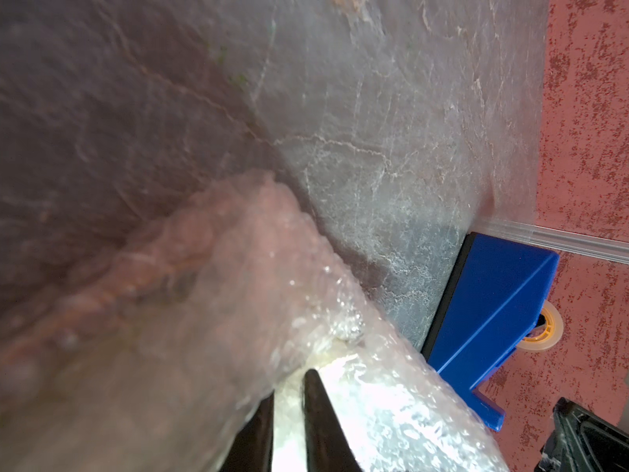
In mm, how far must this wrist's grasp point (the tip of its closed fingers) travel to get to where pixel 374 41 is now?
129

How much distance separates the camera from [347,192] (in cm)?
12.0

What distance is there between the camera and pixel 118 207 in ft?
0.187

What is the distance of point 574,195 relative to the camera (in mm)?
561

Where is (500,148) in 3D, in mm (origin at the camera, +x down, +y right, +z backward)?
(-85, 191, -293)

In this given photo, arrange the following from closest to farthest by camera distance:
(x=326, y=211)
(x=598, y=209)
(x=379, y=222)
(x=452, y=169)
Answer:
(x=326, y=211) → (x=379, y=222) → (x=452, y=169) → (x=598, y=209)

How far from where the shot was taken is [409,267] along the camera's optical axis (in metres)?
0.194

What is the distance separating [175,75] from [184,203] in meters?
0.029

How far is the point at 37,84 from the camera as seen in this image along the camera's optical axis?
43mm

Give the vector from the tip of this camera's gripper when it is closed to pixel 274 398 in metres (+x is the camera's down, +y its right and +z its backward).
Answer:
(-0.002, -0.004, 0.014)

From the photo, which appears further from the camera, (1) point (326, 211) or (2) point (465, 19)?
(2) point (465, 19)

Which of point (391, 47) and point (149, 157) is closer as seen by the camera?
point (149, 157)

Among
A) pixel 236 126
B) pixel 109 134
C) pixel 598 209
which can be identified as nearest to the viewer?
pixel 109 134

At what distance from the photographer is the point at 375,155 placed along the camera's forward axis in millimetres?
130

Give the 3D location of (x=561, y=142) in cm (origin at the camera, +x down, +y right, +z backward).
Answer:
(-14.1, 39.2, -46.1)

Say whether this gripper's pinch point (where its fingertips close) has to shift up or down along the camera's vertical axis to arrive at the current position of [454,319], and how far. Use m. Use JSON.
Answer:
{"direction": "down", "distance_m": 0.023}

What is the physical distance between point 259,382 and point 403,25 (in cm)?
14.5

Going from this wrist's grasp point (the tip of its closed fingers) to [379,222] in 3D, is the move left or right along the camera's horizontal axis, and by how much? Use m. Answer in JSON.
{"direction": "right", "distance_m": 0.044}

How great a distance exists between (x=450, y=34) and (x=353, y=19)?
0.291ft

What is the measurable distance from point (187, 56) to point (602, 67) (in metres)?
0.491

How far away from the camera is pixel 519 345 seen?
25.4cm

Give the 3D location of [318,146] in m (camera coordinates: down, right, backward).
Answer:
(-0.032, 0.001, -0.100)

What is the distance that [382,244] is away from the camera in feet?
0.515

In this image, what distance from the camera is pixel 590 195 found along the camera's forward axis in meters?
0.542

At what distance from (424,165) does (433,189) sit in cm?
2.6

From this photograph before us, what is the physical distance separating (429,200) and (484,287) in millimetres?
120
